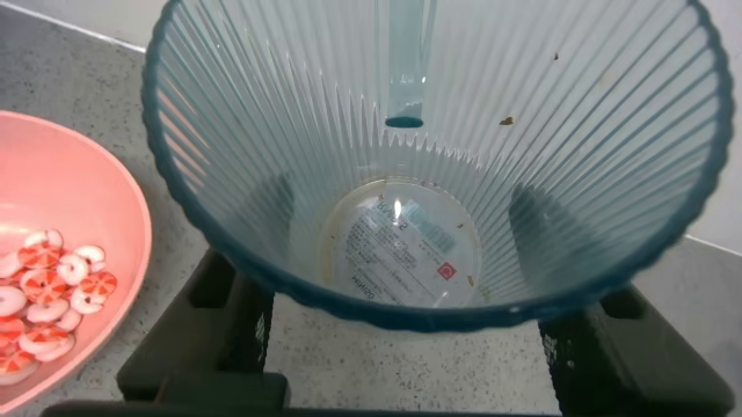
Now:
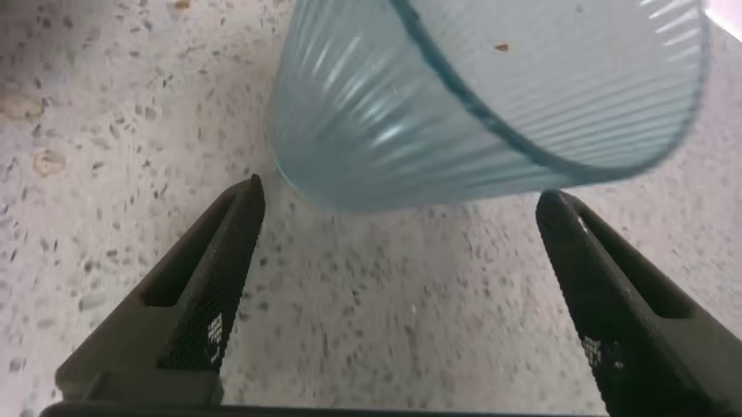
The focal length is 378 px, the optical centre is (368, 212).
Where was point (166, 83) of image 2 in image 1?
hidden
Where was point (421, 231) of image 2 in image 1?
[366, 376]
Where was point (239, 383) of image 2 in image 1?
out of view
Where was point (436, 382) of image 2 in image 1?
out of view
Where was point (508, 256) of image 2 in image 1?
[432, 385]
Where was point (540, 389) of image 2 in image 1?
out of view
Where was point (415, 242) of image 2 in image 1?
[363, 384]
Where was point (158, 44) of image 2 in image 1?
hidden
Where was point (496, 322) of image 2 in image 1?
out of view
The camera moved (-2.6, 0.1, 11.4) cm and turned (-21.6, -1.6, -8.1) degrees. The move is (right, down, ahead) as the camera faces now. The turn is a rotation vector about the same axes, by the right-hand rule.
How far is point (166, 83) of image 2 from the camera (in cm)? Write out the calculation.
Match in image 1: hidden, so can't triangulate
Depth by eye ≈ 13.4 cm
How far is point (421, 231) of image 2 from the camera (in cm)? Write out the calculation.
Match in image 1: (366, 376)
Lens distortion: small
Without the rotation = (366, 376) rotated by (21.6, 1.6, 8.1) degrees = (365, 224)
Shift in x = 365 − 421 = -56 px
Pixels from centre = 365 − 368 = -3 px
Depth = (focal length × move right − pixels from centre × move ahead) ÷ shift = (378 × (-2.6) − (-3) × 11.4) ÷ (-56) = (-982.8 − (-34.2)) ÷ (-56) = -948.6 ÷ (-56) = 16.9 cm
